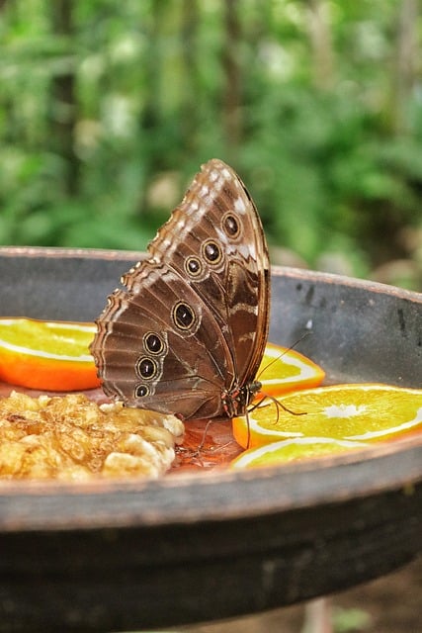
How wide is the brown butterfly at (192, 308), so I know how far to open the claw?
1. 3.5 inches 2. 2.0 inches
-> 2
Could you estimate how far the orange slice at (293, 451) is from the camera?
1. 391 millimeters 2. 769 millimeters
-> 1
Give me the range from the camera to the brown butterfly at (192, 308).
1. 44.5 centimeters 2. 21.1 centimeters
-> 1
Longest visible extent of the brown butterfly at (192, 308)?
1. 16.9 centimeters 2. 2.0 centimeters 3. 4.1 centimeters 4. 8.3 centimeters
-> 4
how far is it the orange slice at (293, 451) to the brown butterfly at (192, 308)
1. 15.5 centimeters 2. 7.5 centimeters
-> 2
